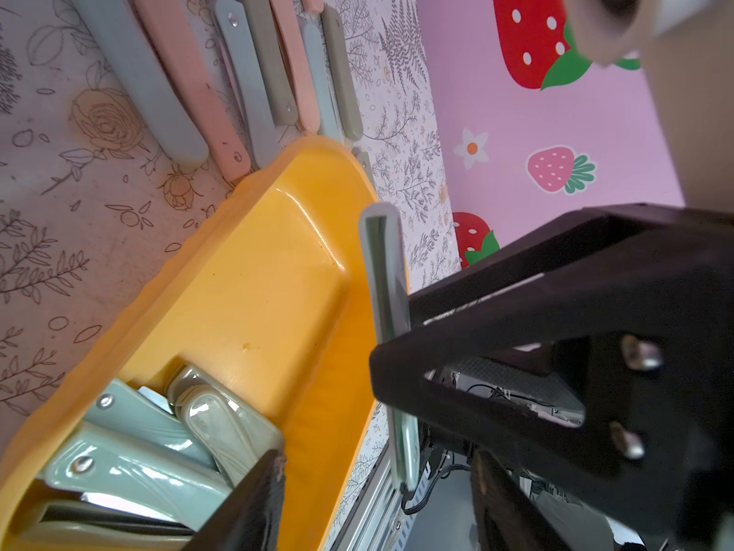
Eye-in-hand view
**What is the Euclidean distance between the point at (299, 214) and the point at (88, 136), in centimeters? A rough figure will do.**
approx 13 centimeters

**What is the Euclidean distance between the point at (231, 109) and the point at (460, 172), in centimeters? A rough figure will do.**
approx 43 centimeters

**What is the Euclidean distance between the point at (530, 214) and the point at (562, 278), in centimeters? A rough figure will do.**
approx 53 centimeters

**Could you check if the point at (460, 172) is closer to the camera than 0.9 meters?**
Yep.

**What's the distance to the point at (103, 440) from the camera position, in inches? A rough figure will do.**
Estimated at 6 inches.

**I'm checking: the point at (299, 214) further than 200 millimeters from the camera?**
Yep.

